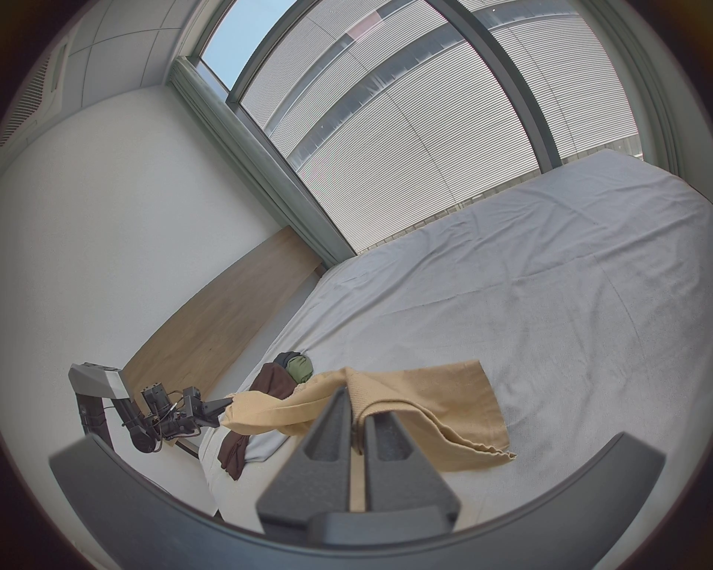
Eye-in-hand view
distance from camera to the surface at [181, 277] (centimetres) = 83
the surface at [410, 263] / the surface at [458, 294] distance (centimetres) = 32
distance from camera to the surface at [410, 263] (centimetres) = 76
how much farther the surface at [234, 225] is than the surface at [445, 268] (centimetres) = 56
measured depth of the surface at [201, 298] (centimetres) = 85
